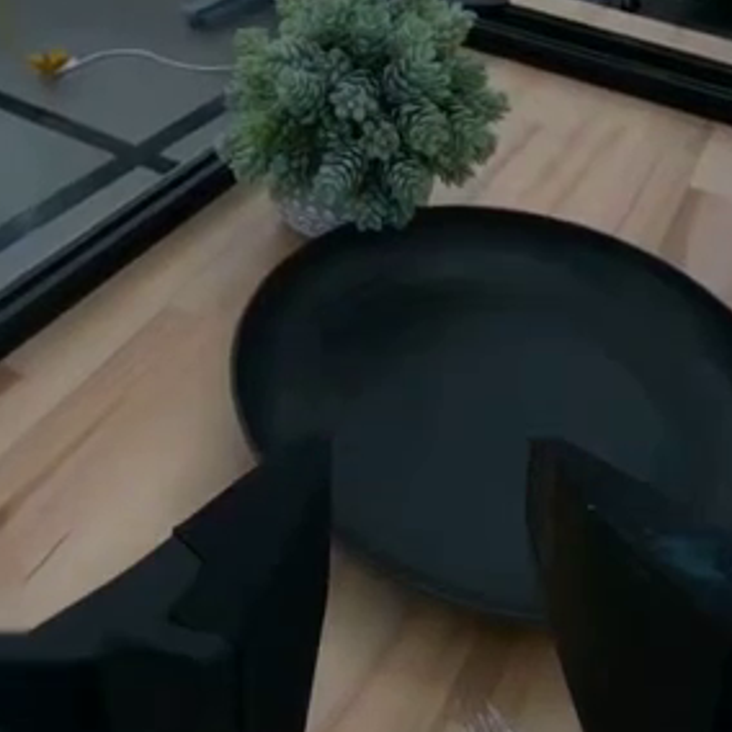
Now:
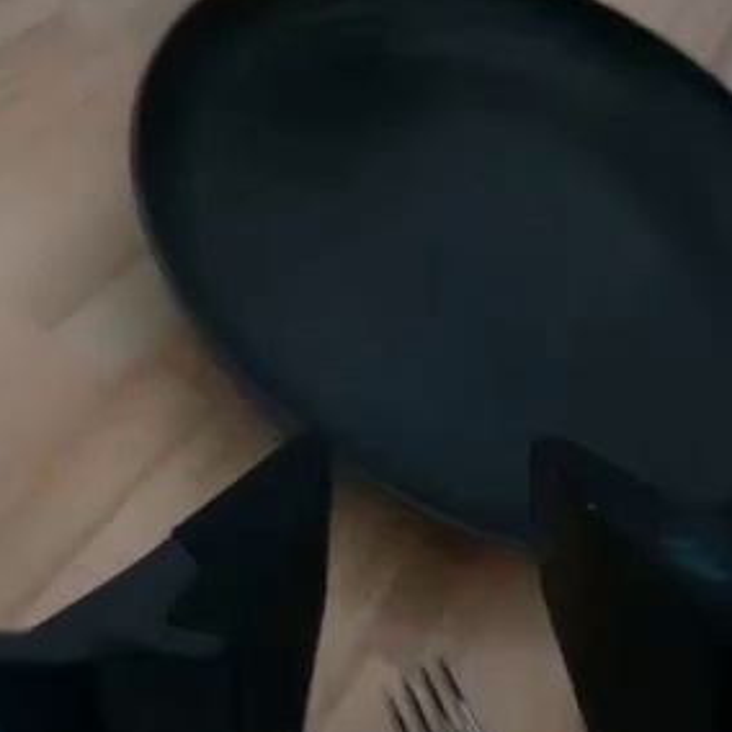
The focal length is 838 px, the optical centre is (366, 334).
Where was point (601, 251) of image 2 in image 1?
[589, 402]
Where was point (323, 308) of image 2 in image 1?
[382, 478]
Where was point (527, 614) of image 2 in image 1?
[566, 680]
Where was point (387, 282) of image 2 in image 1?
[427, 452]
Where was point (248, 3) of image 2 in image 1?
[298, 275]
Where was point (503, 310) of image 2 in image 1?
[518, 459]
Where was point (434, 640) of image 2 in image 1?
[493, 698]
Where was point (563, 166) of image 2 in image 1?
[550, 343]
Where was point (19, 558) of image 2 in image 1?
hidden
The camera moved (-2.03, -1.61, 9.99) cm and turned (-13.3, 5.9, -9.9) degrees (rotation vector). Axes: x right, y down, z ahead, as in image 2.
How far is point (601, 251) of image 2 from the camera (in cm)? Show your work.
Match in image 1: (589, 402)
Lens distortion: small
With the camera's turn undone = (589, 402) rotated by (13.3, -5.9, 9.9) degrees = (501, 237)
Shift in x = 501 - 601 = -100 px
Pixels from centre = 501 - 366 = 135 px
Depth = (focal length * move right - pixels from centre * move ahead) / shift = (838 * (-2.03) - 135 * 9.99) / (-100) = (-1701.14 - 1348.65) / (-100) = -3049.79 / (-100) = 30.5 cm
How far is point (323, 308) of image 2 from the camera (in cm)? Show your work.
Match in image 1: (382, 478)
Lens distortion: small
With the camera's turn undone = (382, 478) rotated by (13.3, -5.9, 9.9) degrees = (288, 276)
Shift in x = 288 - 323 = -35 px
Pixels from centre = 288 - 366 = -78 px
Depth = (focal length * move right - pixels from centre * move ahead) / shift = (838 * (-2.03) - (-78) * 9.99) / (-35) = (-1701.14 - (-779.22)) / (-35) = -921.92 / (-35) = 26.3 cm
